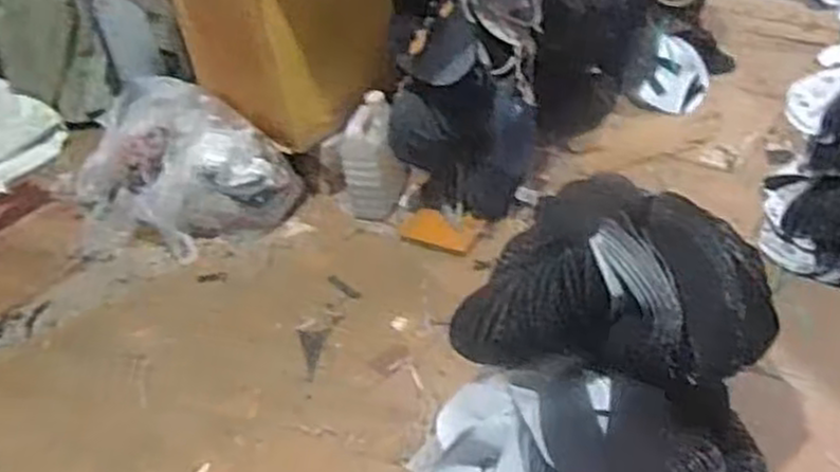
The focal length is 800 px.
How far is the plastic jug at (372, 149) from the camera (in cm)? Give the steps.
Edge pixels: (364, 97), (391, 216)
Physical span ≈ 28.5 cm
Span in pixels = sqrt((391 - 364)^2 + (216 - 97)^2) = 122 px
Depth = focal length * physical span / span in pixels = 800 * 28.5 / 122 = 186.9 cm
